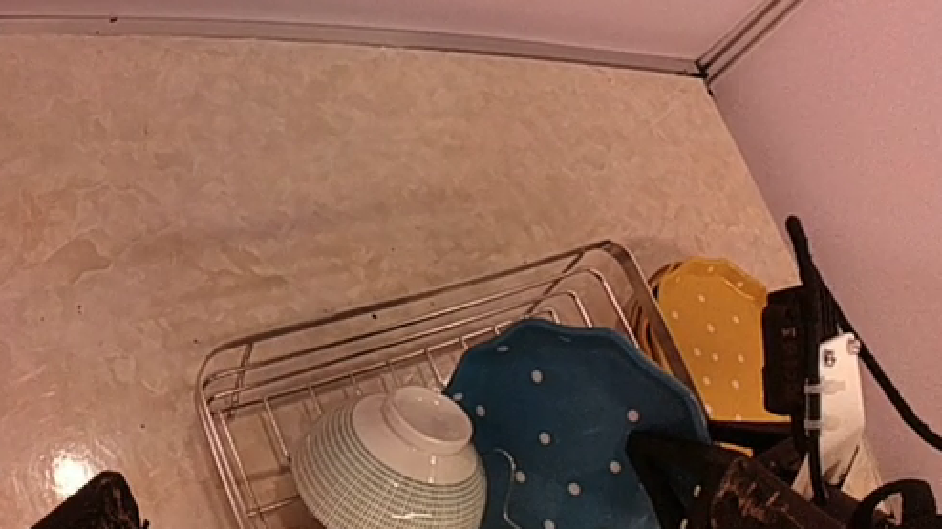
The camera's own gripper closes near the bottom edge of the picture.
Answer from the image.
Question: What forward distance along the tool axis separates the fingertips from the rack at 379,327? Give it in m.
Answer: Around 0.31m.

Question: need to line the fingers up with the rack at 379,327, which way, left or right?
Answer: Left.

